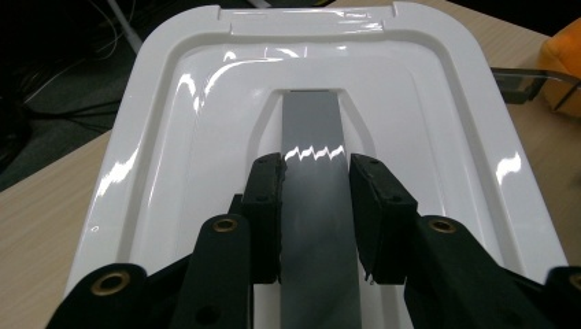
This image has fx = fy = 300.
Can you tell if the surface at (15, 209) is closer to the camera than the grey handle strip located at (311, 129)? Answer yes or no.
No

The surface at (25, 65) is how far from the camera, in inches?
63.4

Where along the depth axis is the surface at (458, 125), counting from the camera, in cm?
14.6

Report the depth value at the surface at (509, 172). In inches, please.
4.5

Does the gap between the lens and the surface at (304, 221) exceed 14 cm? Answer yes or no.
No

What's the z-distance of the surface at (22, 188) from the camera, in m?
0.384

